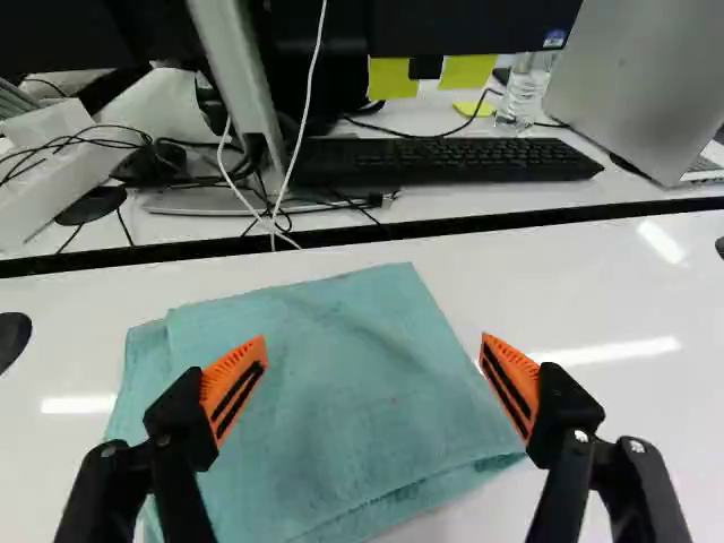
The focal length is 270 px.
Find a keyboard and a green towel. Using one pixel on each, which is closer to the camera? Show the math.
Keyboard: pixel (441, 161), depth ≈ 37.5 cm
Green towel: pixel (338, 329), depth ≈ 22.2 cm
Compare the depths: 22.2 < 37.5
Closer to the camera: green towel
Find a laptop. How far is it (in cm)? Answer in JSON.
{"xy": [645, 89], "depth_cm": 37.0}
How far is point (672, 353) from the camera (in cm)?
22.6
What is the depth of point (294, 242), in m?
0.326
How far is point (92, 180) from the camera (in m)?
0.371
